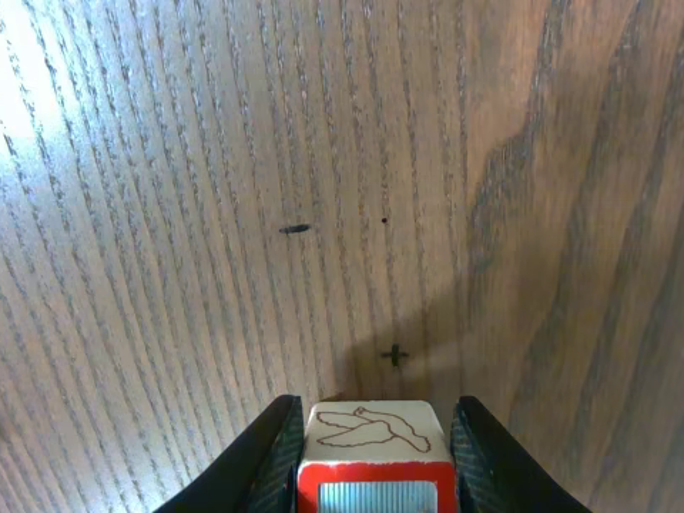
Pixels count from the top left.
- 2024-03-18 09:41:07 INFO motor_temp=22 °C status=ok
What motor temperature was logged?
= The logged motor temperature was 22 °C.
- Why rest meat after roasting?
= To help it keep its juices
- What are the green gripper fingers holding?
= The gripper fingers are black, not green, and between them is a red and white object with a line drawing on top.
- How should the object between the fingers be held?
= Gently but firmly, by its sides
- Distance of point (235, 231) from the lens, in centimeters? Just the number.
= 10.0
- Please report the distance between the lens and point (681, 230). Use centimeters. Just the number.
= 9.7
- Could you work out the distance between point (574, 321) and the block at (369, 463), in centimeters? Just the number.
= 6.0
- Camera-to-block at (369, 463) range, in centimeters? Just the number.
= 8.4
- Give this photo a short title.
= Gripper Above a Marked Wooden Surface
